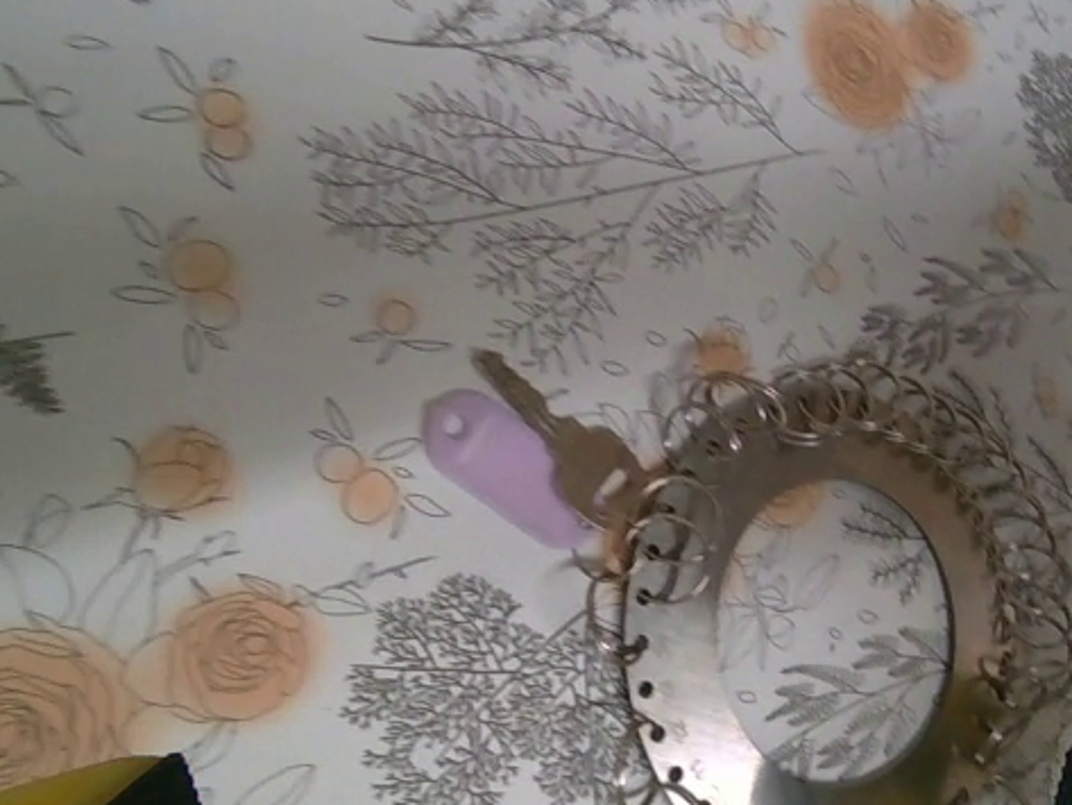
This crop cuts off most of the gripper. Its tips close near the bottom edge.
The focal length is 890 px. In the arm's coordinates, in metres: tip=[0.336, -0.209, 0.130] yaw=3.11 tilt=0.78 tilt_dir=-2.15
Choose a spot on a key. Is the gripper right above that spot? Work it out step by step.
Key: at (599, 477)
Where the gripper would land: (389, 715)
Offset right in the picture: about 0.051 m
Offset up in the picture: about 0.057 m
Picture right, in the arm's axes = (cos(yaw), sin(yaw)) = (cos(3.11), sin(3.11)) = (-1.000, 0.032)
Picture up, in the arm's axes = (-sin(yaw), cos(yaw)) = (-0.032, -1.000)
Move = offset right * picture right + offset up * picture up = 0.051 * (-1.000, 0.032) + 0.057 * (-0.032, -1.000) = (-0.053, -0.055) m
New position = tip + move = (0.336, -0.209) + (-0.053, -0.055) = (0.283, -0.264) m
Distance to move = sqrt((-0.053)^2 + (-0.055)^2) = 0.076 m
Lined up (within 0.02 m)? 0.076 >= 0.02, so no
